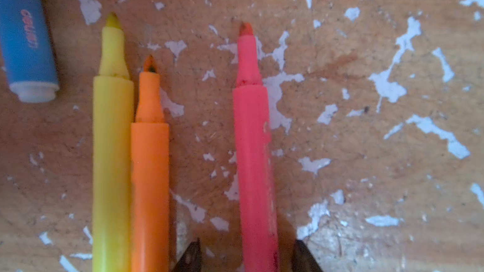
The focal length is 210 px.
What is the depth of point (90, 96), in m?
0.097
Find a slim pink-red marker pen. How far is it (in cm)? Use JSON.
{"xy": [253, 164], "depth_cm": 8.4}
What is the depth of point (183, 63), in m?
0.096
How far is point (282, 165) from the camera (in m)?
0.097
